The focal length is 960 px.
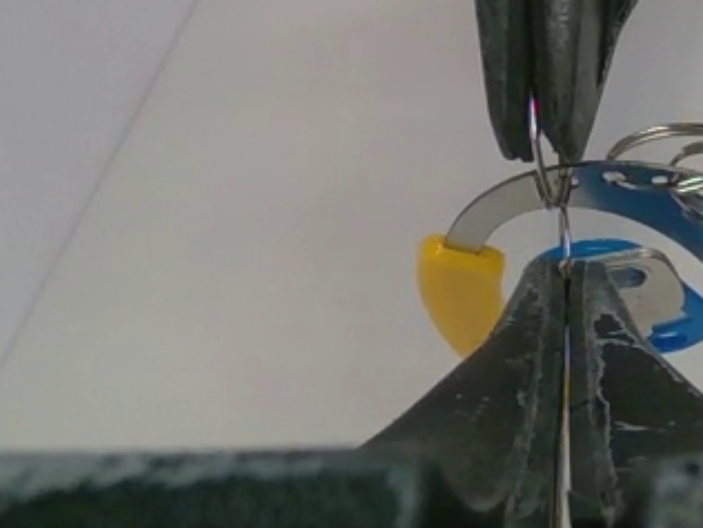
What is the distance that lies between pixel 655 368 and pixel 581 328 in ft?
0.053

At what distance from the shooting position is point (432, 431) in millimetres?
86

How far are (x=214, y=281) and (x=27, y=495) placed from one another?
57.1 centimetres

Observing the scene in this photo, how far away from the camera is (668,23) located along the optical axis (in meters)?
0.444

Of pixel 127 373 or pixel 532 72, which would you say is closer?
pixel 532 72

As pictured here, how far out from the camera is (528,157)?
5.66 inches

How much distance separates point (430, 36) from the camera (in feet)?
1.897

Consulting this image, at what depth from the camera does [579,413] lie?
89 millimetres

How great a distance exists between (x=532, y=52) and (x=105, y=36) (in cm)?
67.6

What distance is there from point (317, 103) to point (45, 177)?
0.729 feet

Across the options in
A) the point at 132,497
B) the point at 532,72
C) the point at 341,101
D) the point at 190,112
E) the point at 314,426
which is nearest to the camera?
the point at 132,497

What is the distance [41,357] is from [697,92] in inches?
18.32

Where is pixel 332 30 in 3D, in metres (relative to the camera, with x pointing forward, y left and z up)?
(0.655, 0.011, 0.157)

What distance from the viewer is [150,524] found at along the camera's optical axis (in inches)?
1.41

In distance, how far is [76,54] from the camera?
2.463ft

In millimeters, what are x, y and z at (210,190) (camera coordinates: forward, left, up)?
(656, 86, 49)

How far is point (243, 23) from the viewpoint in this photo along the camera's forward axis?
0.743 m

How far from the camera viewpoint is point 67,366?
0.664 metres

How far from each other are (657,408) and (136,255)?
612 mm

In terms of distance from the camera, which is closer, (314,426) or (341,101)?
(314,426)

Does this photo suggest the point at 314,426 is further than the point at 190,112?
No

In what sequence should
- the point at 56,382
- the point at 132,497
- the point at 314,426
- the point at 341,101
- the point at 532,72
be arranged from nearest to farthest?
the point at 132,497, the point at 532,72, the point at 314,426, the point at 341,101, the point at 56,382

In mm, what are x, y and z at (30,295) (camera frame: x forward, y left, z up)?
(732, 213, -19)
